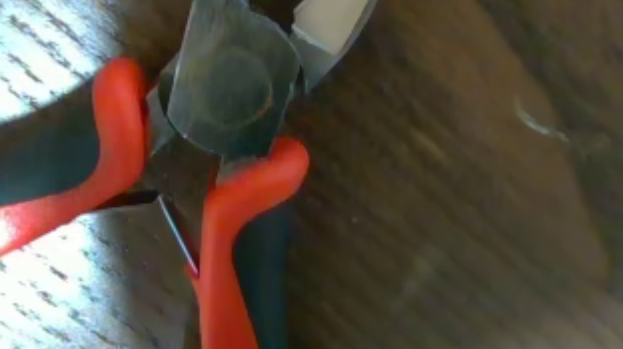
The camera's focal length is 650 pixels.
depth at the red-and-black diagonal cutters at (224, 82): 7.1 cm
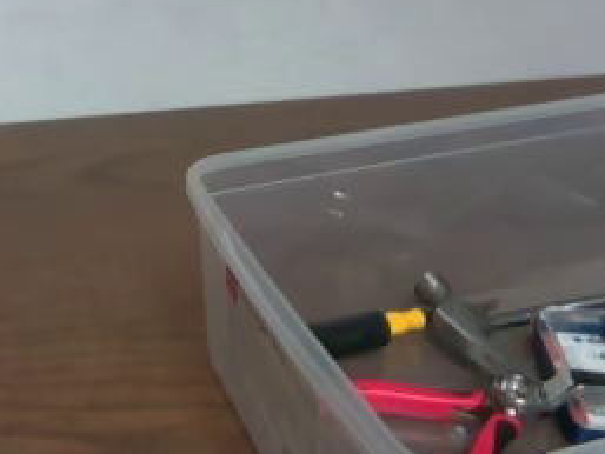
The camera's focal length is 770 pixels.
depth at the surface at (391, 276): 41.9 cm
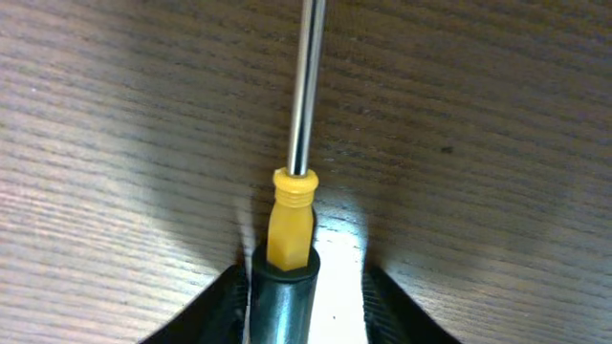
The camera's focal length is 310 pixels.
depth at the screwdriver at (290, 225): 7.3 cm
